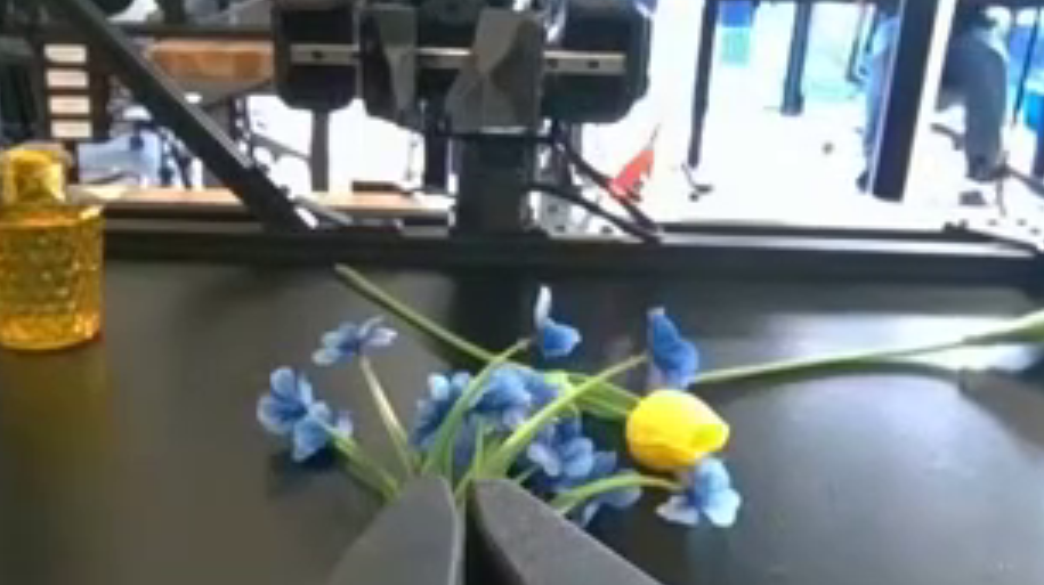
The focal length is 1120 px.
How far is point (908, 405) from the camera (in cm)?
55.4
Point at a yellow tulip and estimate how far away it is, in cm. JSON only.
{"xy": [672, 425], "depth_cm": 46.2}
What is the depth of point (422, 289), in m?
0.712
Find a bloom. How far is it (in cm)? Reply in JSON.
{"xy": [710, 497], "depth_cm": 45.0}
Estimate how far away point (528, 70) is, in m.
0.554
